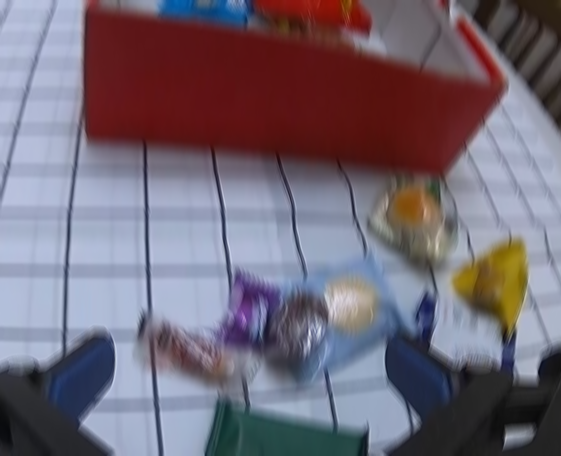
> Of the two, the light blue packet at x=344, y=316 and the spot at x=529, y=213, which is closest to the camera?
the light blue packet at x=344, y=316
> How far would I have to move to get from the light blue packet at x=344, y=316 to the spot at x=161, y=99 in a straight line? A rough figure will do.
~0.17 meters
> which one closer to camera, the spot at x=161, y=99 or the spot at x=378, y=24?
the spot at x=161, y=99
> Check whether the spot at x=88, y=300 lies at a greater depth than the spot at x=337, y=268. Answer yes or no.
no
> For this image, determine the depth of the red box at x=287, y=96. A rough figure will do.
~0.28 meters
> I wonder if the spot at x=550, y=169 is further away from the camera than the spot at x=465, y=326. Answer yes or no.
yes
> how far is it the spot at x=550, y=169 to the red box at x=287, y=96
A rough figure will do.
~0.33 meters
